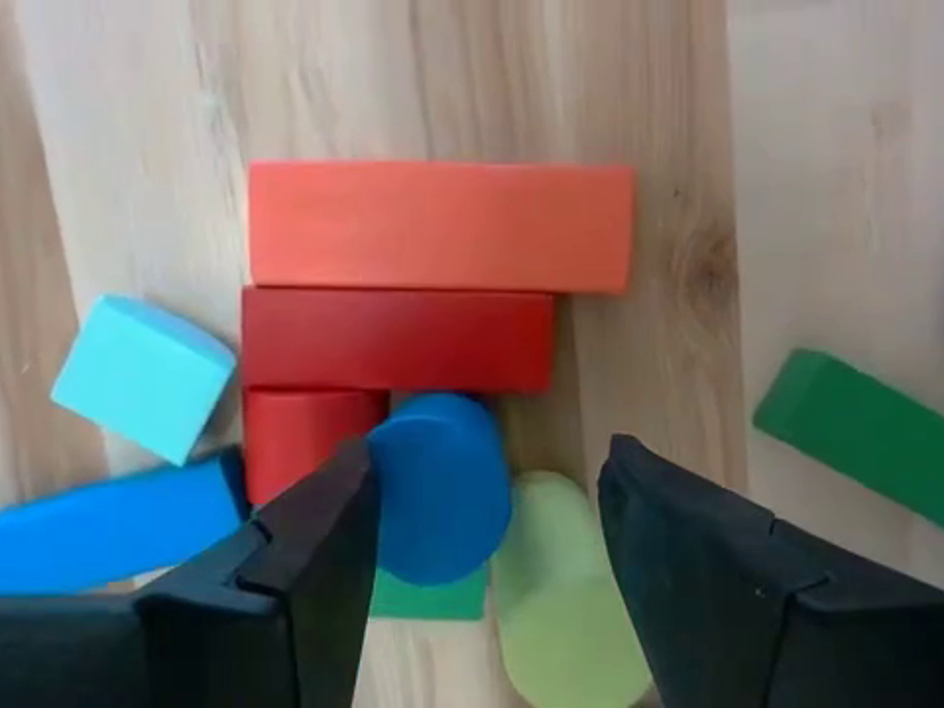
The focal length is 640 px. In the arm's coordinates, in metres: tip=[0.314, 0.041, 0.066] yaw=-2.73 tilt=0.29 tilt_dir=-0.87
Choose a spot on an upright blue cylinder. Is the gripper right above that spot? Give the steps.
Upright blue cylinder: pixel (441, 484)
Where the gripper would land: (487, 469)
Offset right in the picture ~ -0.007 m
Offset up in the picture ~ -0.002 m
Picture right, in the arm's axes = (cos(yaw), sin(yaw)) = (cos(-2.73), sin(-2.73)) = (-0.916, -0.400)
Picture up, in the arm's axes = (-sin(yaw), cos(yaw)) = (0.400, -0.916)
Move = offset right * picture right + offset up * picture up = -0.007 * (-0.916, -0.400) + (-0.002) * (0.400, -0.916) = (0.006, 0.005) m
Target = tip + move = (0.314, 0.041) + (0.006, 0.005) = (0.320, 0.046) m
Distance to move = sqrt(0.006**2 + 0.005**2) = 0.008 m
Lined up (within 0.02 m)? 0.008 < 0.02, so yes
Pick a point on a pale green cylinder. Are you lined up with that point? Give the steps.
Pale green cylinder: pixel (565, 592)
Where the gripper would land: (487, 469)
Offset right in the picture ~ 0.014 m
Offset up in the picture ~ -0.023 m
Picture right, in the arm's axes = (cos(yaw), sin(yaw)) = (cos(-2.73), sin(-2.73)) = (-0.916, -0.400)
Picture up, in the arm's axes = (-sin(yaw), cos(yaw)) = (0.400, -0.916)
Move = offset right * picture right + offset up * picture up = 0.014 * (-0.916, -0.400) + (-0.023) * (0.400, -0.916) = (-0.022, 0.015) m
Target = tip + move = (0.314, 0.041) + (-0.022, 0.015) = (0.292, 0.056) m
Distance to move = sqrt((-0.022)**2 + 0.015**2) = 0.027 m
Lined up (within 0.02 m)? 0.027 >= 0.02, so no
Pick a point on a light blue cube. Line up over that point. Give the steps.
Light blue cube: pixel (144, 374)
Where the gripper would land: (487, 469)
Offset right in the picture ~ -0.082 m
Offset up in the picture ~ 0.013 m
Picture right, in the arm's axes = (cos(yaw), sin(yaw)) = (cos(-2.73), sin(-2.73)) = (-0.916, -0.400)
Picture up, in the arm's axes = (-sin(yaw), cos(yaw)) = (0.400, -0.916)
Move = offset right * picture right + offset up * picture up = -0.082 * (-0.916, -0.400) + 0.013 * (0.400, -0.916) = (0.080, 0.021) m
Target = tip + move = (0.314, 0.041) + (0.080, 0.021) = (0.394, 0.062) m
Distance to move = sqrt(0.080**2 + 0.021**2) = 0.083 m
Lined up to begin with (within 0.02 m)? 0.083 >= 0.02, so no
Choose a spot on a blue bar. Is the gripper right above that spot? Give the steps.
Blue bar: pixel (99, 526)
Where the gripper would land: (487, 469)
Offset right in the picture ~ -0.099 m
Offset up in the picture ~ -0.027 m
Picture right, in the arm's axes = (cos(yaw), sin(yaw)) = (cos(-2.73), sin(-2.73)) = (-0.916, -0.400)
Picture up, in the arm's axes = (-sin(yaw), cos(yaw)) = (0.400, -0.916)
Move = offset right * picture right + offset up * picture up = -0.099 * (-0.916, -0.400) + (-0.027) * (0.400, -0.916) = (0.080, 0.064) m
Target = tip + move = (0.314, 0.041) + (0.080, 0.064) = (0.394, 0.105) m
Distance to move = sqrt(0.080**2 + 0.064**2) = 0.102 m
Lined up (within 0.02 m)? 0.102 >= 0.02, so no
